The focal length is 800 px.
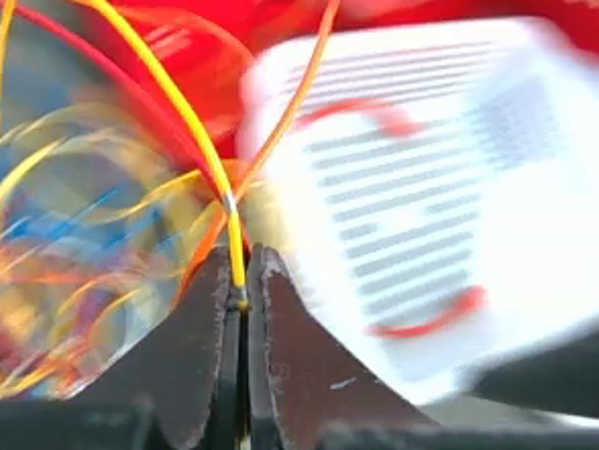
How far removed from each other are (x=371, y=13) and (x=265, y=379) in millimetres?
671

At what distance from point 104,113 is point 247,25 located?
0.138 m

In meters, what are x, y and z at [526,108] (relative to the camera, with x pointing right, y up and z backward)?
(0.214, 0.111, -0.767)

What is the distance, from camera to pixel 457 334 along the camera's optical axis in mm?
678

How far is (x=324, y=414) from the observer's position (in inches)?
3.04

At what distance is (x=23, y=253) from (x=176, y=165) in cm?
13.6

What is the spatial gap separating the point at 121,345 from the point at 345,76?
0.914 ft

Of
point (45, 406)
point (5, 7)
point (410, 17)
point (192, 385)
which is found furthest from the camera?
point (410, 17)

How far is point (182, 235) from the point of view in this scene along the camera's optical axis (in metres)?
0.586

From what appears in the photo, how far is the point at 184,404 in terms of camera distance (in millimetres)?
79

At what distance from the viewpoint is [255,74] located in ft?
1.809

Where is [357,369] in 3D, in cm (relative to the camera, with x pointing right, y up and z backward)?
(0.6, -1.6, -9.1)

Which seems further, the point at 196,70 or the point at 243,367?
the point at 196,70

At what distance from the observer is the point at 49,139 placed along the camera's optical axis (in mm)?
556

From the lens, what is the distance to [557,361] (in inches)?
12.74

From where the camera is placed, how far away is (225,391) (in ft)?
0.276

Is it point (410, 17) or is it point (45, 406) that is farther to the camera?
point (410, 17)

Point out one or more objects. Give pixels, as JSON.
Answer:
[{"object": "thin yellow cable", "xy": [198, 131]}]
